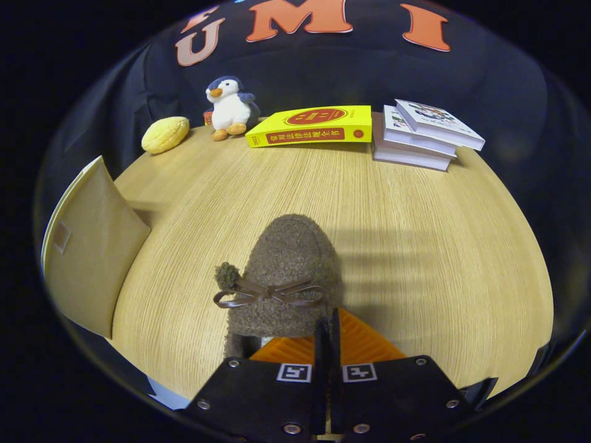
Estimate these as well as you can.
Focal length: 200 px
(1) Kindly provide the distance between the table @ <418, 208> and the point at <277, 169>.
Solution: 24.5 centimeters
(2) Estimate, in the real 3D scene, the distance from the point at <482, 218> to the point at <370, 218>.
Solution: roughly 19.8 centimeters
(3) Need depth of the point at <349, 268> from the camera.
Solution: Maybe 20.2 centimeters.
(4) Work out how far the table @ <418, 208> is from the camera's viewpoint.
Solution: The depth is 24.8 centimeters.
(5) How much farther than the point at <216, 355> is the point at <293, 189> from the camera?
Solution: Just about 15.5 centimeters.
(6) The point at <293, 189> to the point at <422, 336>, how far?
Solution: Roughly 27.7 centimeters in a straight line.
(7) How far away from the viewer does the point at <482, 218> sit?
Solution: The depth is 21.8 centimeters.
